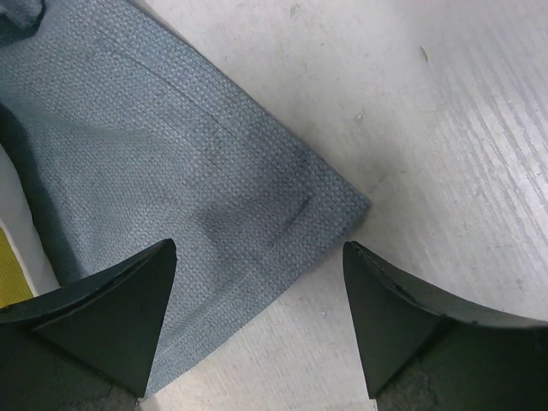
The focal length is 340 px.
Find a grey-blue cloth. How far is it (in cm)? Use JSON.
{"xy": [135, 145], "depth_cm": 17.6}
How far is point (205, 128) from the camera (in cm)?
16.3
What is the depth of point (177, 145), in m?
0.169
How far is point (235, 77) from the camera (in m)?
0.158
